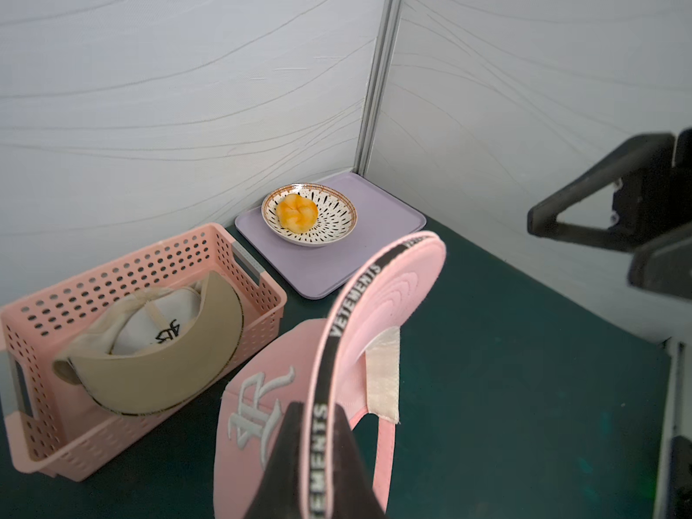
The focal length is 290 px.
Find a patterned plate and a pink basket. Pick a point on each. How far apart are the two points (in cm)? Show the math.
Patterned plate: pixel (333, 226), depth ≈ 63.6 cm
Pink basket: pixel (56, 410), depth ≈ 34.6 cm
Offset across the image ≈ 41.3 cm
Depth offset = 63.6 - 34.6 = 29.0 cm
Total distance = √(offset across the image² + depth offset²) = √(41.3² + 29.0²) = 50.5 cm
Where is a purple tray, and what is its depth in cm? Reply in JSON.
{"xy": [316, 270], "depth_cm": 55.5}
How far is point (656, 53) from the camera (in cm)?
42.3
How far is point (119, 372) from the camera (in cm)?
30.4
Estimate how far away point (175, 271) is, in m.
0.49
